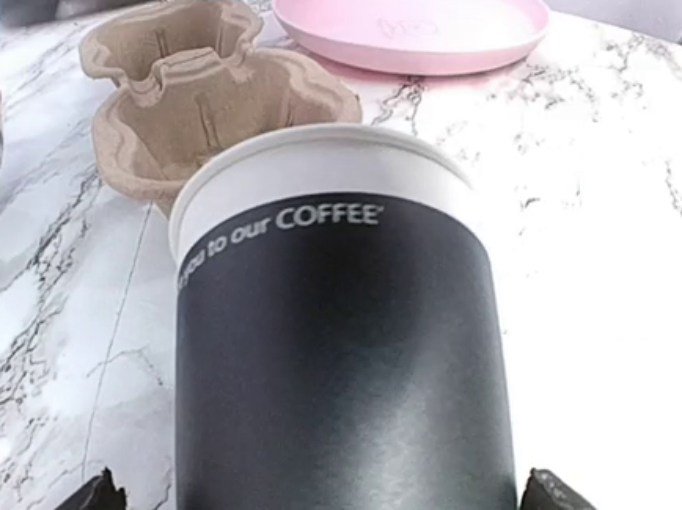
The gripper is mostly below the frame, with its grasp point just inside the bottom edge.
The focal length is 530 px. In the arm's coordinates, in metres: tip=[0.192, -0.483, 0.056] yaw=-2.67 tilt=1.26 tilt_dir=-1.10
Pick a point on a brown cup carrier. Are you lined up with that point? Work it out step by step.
Brown cup carrier: at (200, 91)
Spot straight below the gripper: (321, 507)
Gap right in the image: about -0.055 m
Gap up in the image: about 0.190 m
Image right, in the arm's axes = (cos(yaw), sin(yaw)) = (cos(-2.67), sin(-2.67)) = (-0.891, -0.454)
Image up, in the arm's axes = (-sin(yaw), cos(yaw)) = (0.454, -0.891)
Move = gap right * image right + gap up * image up = -0.055 * (-0.891, -0.454) + 0.190 * (0.454, -0.891) = (0.135, -0.144) m
Target = tip + move = (0.192, -0.483) + (0.135, -0.144) = (0.327, -0.627) m
Distance to move = sqrt(0.135^2 + (-0.144)^2) = 0.197 m
Lined up (within 0.02 m)? 0.197 >= 0.02, so no
